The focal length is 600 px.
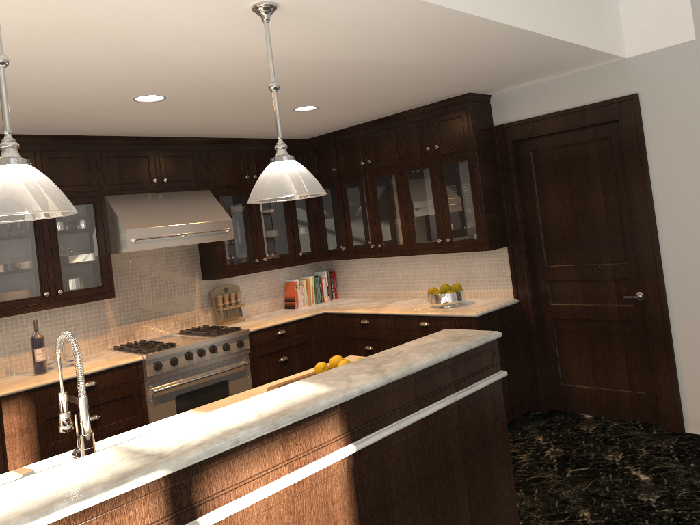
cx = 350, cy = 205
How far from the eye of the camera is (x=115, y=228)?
456 cm

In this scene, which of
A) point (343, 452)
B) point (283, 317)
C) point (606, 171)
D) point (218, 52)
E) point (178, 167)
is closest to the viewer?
point (343, 452)

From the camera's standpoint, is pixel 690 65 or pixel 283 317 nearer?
pixel 690 65

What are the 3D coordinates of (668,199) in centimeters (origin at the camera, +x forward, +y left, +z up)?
(407, -215, 4)

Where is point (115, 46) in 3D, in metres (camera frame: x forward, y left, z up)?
(2.70, 1.05, 0.71)

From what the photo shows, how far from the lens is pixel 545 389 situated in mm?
4821

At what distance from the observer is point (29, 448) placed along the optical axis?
382cm

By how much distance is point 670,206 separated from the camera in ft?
13.3

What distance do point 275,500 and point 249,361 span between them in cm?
325

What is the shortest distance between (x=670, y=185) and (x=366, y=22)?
254 cm

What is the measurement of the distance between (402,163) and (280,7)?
296 centimetres

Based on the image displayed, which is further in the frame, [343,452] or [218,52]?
[218,52]

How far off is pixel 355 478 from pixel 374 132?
12.3 ft

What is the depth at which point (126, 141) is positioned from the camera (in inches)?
190

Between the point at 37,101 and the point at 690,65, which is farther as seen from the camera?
the point at 690,65

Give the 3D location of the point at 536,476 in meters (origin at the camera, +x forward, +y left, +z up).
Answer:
(3.70, -1.15, -1.66)

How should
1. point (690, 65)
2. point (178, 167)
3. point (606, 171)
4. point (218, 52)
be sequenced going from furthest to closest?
point (178, 167)
point (606, 171)
point (690, 65)
point (218, 52)

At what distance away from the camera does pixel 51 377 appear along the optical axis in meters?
4.00

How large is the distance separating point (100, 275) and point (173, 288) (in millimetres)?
828

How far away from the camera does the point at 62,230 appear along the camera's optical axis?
442cm

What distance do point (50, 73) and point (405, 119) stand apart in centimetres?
301

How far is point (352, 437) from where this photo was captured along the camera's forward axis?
214cm

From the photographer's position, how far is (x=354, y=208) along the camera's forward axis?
5.76 meters
